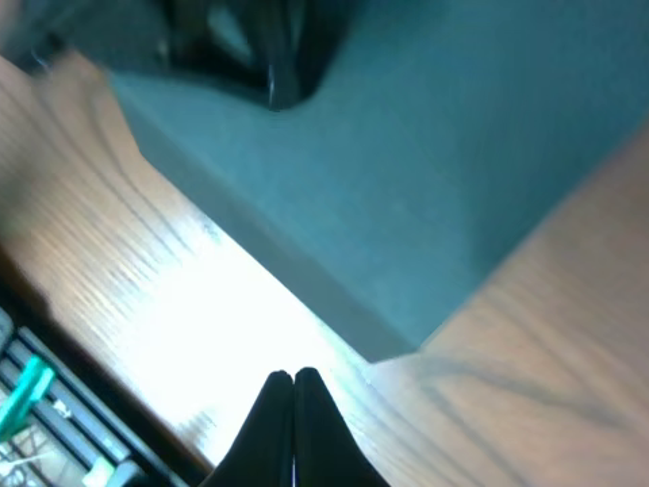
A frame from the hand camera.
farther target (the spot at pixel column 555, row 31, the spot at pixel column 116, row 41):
The spot at pixel column 555, row 31
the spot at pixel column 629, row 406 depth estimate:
25.2 cm
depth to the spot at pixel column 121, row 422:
30.1 cm
